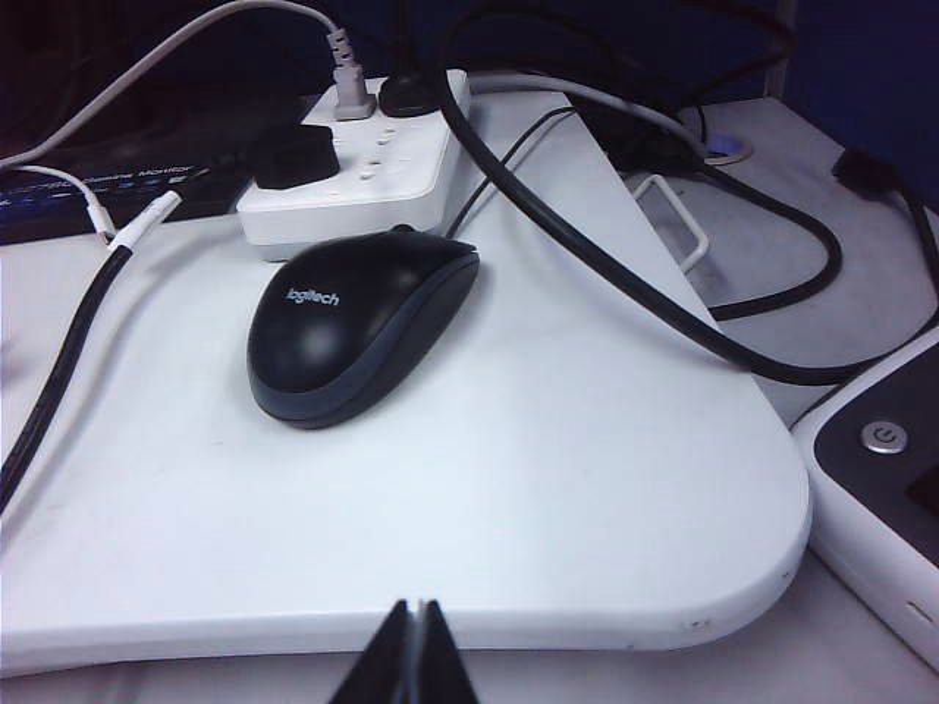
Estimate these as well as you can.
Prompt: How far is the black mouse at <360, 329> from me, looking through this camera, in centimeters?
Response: 21.1 centimeters

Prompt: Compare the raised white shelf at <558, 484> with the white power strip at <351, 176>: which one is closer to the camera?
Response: the raised white shelf

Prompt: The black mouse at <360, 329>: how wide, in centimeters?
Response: 5.8 centimeters

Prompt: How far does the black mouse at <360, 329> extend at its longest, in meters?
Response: 0.089 meters

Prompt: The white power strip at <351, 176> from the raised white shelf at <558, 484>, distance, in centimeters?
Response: 18.3 centimeters

